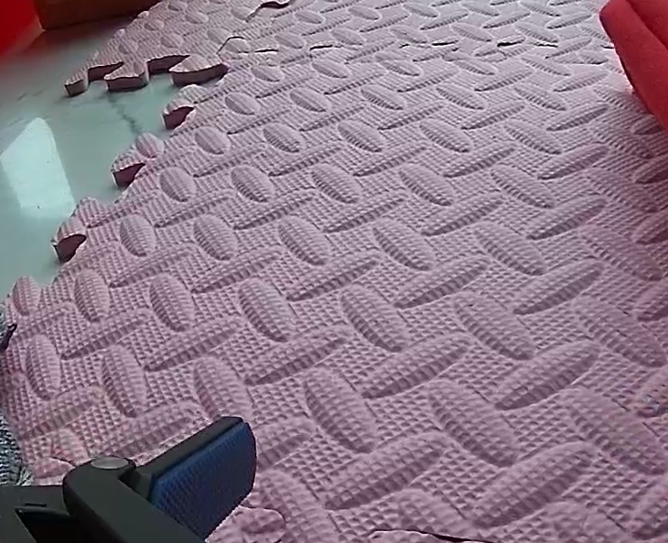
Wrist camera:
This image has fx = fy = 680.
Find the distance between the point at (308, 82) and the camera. approximately 36 cm
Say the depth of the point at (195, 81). approximately 41 cm
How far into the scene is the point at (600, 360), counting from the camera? approximately 18 cm
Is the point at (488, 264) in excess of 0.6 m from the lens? no
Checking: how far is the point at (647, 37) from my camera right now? approximately 22 cm
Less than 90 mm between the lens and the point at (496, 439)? no
